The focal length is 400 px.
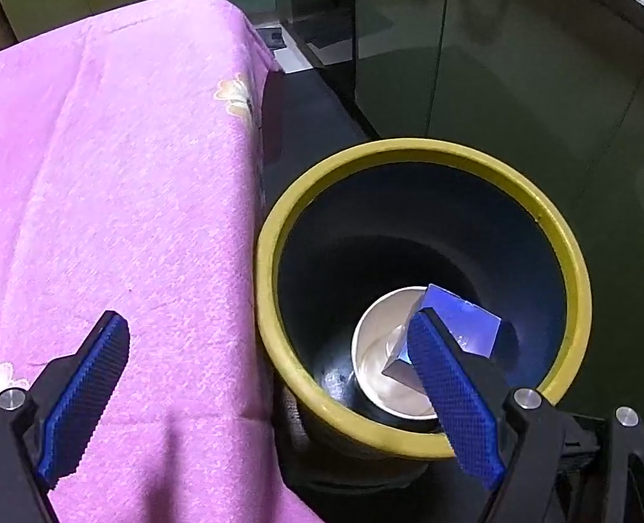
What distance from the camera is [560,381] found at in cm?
20.3

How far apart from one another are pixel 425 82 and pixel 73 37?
709 mm

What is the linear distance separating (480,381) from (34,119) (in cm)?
37.2

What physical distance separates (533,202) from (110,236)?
29.7 centimetres

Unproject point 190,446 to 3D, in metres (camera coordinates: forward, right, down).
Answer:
(0.149, -0.052, 0.079)

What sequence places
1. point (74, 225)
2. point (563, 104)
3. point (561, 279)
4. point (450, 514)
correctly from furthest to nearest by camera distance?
point (450, 514) → point (563, 104) → point (561, 279) → point (74, 225)

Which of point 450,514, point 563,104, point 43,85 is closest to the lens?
point 43,85

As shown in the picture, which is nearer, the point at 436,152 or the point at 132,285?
the point at 132,285

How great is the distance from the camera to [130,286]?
0.188 m

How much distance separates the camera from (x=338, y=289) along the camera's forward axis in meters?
0.360

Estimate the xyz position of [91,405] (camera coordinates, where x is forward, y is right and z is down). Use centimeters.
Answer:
(8.0, -5.4, 3.7)

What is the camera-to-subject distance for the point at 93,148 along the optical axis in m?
0.244

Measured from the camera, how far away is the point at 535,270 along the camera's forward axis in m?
0.289

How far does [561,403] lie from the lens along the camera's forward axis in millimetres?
651

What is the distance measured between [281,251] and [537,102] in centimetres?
49.5

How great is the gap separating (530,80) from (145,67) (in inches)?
21.06

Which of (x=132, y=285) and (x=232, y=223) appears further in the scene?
(x=232, y=223)

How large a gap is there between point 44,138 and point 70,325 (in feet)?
0.592

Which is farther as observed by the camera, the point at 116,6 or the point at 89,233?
the point at 116,6

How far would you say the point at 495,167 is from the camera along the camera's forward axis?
29.4 centimetres

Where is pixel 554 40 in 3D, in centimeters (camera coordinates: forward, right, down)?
(42.4, 33.7, -28.6)

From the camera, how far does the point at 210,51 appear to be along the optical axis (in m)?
0.300

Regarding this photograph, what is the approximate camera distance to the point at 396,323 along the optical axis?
1.264 feet
